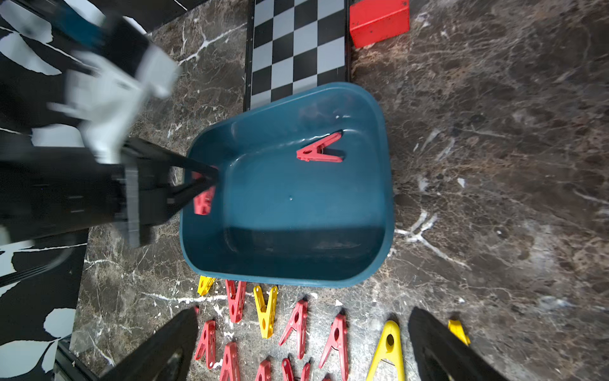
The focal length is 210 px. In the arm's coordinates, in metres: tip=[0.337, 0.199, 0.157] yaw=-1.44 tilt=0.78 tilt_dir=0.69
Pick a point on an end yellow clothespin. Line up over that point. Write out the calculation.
End yellow clothespin: at (457, 326)
Going straight down, the gripper lands at: (351, 284)
Error right in the picture ≈ 0.072 m
Error up in the picture ≈ -0.035 m
Picture right, in the arm's axes = (cos(yaw), sin(yaw)) = (cos(-1.44), sin(-1.44)) = (0.130, -0.991)
Picture up, in the arm's axes = (-sin(yaw), cos(yaw)) = (0.991, 0.130)
Move = error right × picture right + error up × picture up = 0.072 × (0.130, -0.991) + (-0.035) × (0.991, 0.130) = (-0.025, -0.076) m
Target = tip + move = (0.337, 0.199) + (-0.025, -0.076) = (0.312, 0.123) m
Length of the move = √((-0.025)² + (-0.076)²) = 0.080 m
Lined up already (within 0.02 m)? 0.080 ≥ 0.02, so no
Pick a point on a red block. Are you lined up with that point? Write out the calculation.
Red block: at (379, 19)
Going straight down, the gripper lands at: (351, 284)
Error right in the picture ≈ 0.029 m
Error up in the picture ≈ 0.238 m
Picture right, in the arm's axes = (cos(yaw), sin(yaw)) = (cos(-1.44), sin(-1.44)) = (0.130, -0.991)
Picture up, in the arm's axes = (-sin(yaw), cos(yaw)) = (0.991, 0.130)
Move = error right × picture right + error up × picture up = 0.029 × (0.130, -0.991) + 0.238 × (0.991, 0.130) = (0.240, 0.002) m
Target = tip + move = (0.337, 0.199) + (0.240, 0.002) = (0.577, 0.201) m
Length of the move = √(0.240² + 0.002²) = 0.240 m
Lined up (within 0.02 m)? 0.240 ≥ 0.02, so no
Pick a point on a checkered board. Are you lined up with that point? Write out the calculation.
Checkered board: at (299, 44)
Going straight down, the gripper lands at: (351, 284)
Error right in the picture ≈ -0.062 m
Error up in the picture ≈ 0.247 m
Picture right, in the arm's axes = (cos(yaw), sin(yaw)) = (cos(-1.44), sin(-1.44)) = (0.130, -0.991)
Picture up, in the arm's axes = (-sin(yaw), cos(yaw)) = (0.991, 0.130)
Move = error right × picture right + error up × picture up = -0.062 × (0.130, -0.991) + 0.247 × (0.991, 0.130) = (0.237, 0.094) m
Target = tip + move = (0.337, 0.199) + (0.237, 0.094) = (0.574, 0.293) m
Length of the move = √(0.237² + 0.094²) = 0.255 m
Lined up (within 0.02 m)? 0.255 ≥ 0.02, so no
